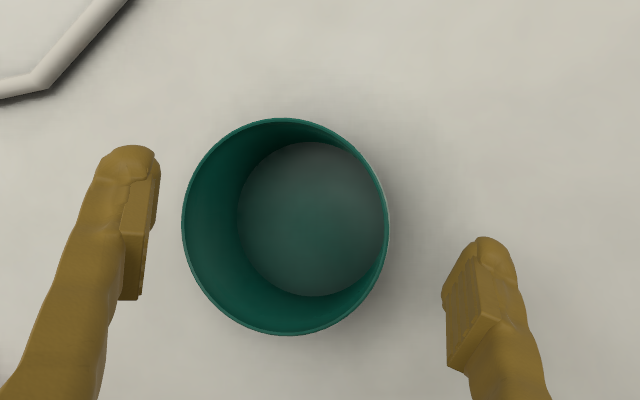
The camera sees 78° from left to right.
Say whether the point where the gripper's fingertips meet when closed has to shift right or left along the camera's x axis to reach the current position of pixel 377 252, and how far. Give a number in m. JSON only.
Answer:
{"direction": "right", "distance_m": 0.031}

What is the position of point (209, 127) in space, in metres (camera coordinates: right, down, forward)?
(-0.060, -0.040, 0.218)

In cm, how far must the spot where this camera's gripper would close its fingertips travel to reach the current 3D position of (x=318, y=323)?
5.0

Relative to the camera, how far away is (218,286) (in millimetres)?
176

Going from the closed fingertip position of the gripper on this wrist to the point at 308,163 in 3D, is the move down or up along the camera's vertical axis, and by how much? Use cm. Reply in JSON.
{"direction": "up", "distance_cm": 2.8}

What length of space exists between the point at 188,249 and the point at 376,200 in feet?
0.30

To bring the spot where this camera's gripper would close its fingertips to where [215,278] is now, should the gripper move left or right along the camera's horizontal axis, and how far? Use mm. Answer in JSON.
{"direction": "left", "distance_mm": 44}

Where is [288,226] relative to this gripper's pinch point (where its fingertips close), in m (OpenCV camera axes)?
(-0.014, 0.004, 0.071)

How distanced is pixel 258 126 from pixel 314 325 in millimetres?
85

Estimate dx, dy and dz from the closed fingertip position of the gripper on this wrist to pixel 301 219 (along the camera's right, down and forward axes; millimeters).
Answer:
(-7, 0, 70)

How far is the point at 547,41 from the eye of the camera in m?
0.18

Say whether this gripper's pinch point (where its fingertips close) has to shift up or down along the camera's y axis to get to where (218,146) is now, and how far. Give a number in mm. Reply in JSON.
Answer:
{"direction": "up", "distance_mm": 32}

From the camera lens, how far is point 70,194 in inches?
9.49

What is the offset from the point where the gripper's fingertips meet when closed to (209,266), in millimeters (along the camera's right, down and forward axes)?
(-47, 20, 44)

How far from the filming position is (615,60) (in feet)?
0.56

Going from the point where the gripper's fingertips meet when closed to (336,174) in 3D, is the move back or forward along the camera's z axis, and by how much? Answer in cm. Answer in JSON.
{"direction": "forward", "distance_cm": 6.5}

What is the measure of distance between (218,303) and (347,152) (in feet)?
0.30

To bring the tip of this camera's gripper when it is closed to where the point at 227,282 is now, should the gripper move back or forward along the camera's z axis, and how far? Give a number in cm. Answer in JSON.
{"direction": "forward", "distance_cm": 4.8}

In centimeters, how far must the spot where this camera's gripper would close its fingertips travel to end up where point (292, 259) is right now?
7.5

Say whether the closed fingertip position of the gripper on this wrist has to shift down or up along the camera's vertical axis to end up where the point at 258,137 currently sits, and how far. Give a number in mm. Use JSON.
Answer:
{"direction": "up", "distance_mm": 38}
